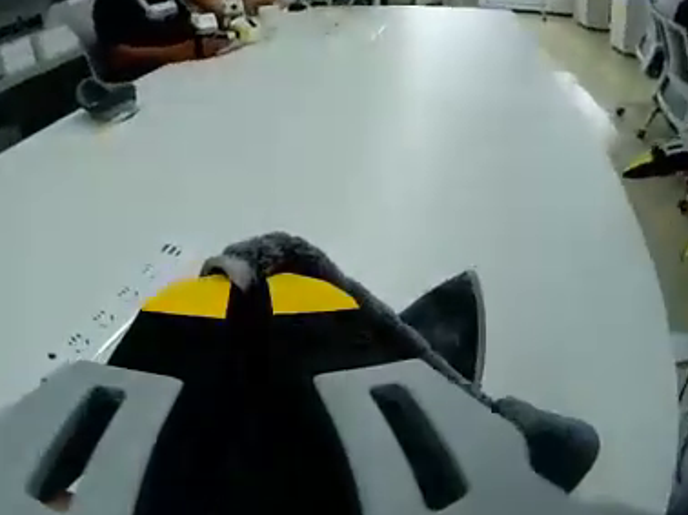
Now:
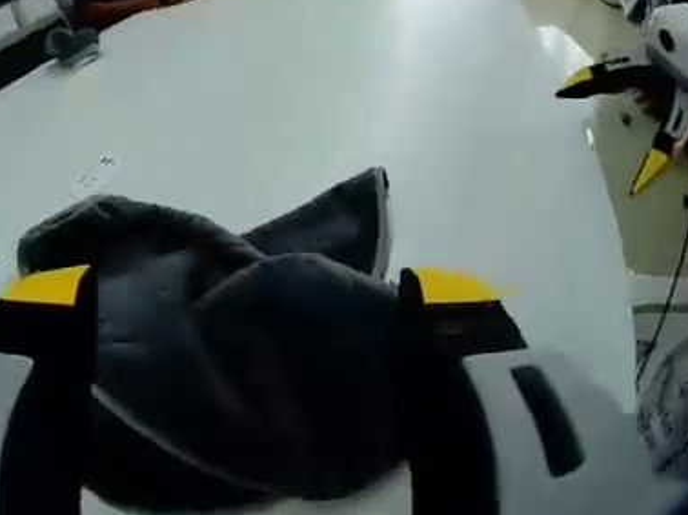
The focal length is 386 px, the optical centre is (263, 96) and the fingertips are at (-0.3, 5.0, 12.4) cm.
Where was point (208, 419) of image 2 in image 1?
out of view
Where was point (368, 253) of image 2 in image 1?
[469, 366]
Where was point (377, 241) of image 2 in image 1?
[476, 355]
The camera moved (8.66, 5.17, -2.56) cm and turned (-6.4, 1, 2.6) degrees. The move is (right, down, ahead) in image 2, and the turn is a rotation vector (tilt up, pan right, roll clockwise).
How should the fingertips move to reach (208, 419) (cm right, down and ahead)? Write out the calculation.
In image 1: out of view, so can't triangulate
Estimated depth ≈ 12.2 cm
Right of the camera ≈ -2.4 cm
Down from the camera ≈ 14.0 cm
Offset = (right, down, depth) − fingertips = (-2.4, 14.0, 12.2) − (-0.3, 5.0, 12.4) = (-2.1, 9.0, -0.2) cm
Between the fingers? no
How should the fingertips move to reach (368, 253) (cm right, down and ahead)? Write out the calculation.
In image 1: (469, 366)
Lens distortion: too large to triangulate
Estimated depth ≈ 29.2 cm
Right of the camera ≈ 8.7 cm
Down from the camera ≈ 13.0 cm
Offset = (right, down, depth) − fingertips = (8.7, 13.0, 29.2) − (-0.3, 5.0, 12.4) = (9.0, 8.0, 16.8) cm
Between the fingers? no
